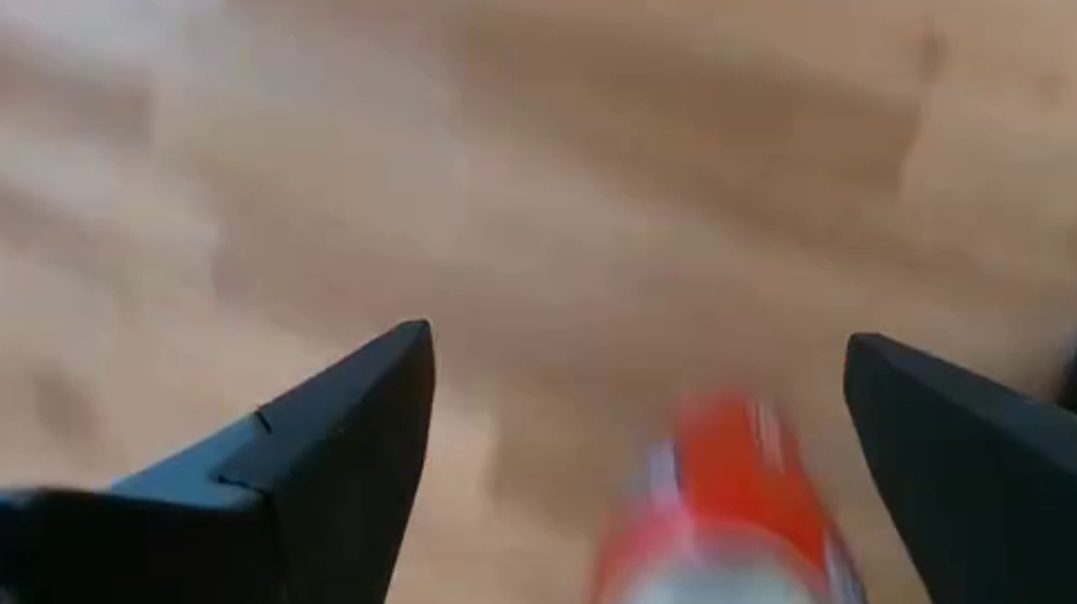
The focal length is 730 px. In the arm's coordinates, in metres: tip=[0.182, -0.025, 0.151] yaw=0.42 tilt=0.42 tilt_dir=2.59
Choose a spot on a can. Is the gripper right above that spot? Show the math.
Can: at (725, 564)
Going straight down, the gripper lands at: (726, 281)
Offset right in the picture: about 0.008 m
Offset up in the picture: about -0.052 m
Picture right, in the arm's axes = (cos(yaw), sin(yaw)) = (cos(0.42), sin(0.42)) = (0.913, 0.408)
Picture up, in the arm's axes = (-sin(yaw), cos(yaw)) = (-0.408, 0.913)
Move = offset right * picture right + offset up * picture up = 0.008 * (0.913, 0.408) + (-0.052) * (-0.408, 0.913) = (0.029, -0.044) m
Goal = tip + move = (0.182, -0.025) + (0.029, -0.044) = (0.211, -0.069) m
Distance to move = sqrt(0.029^2 + (-0.044)^2) = 0.053 m
Lined up (within 0.02 m)? 0.053 >= 0.02, so no
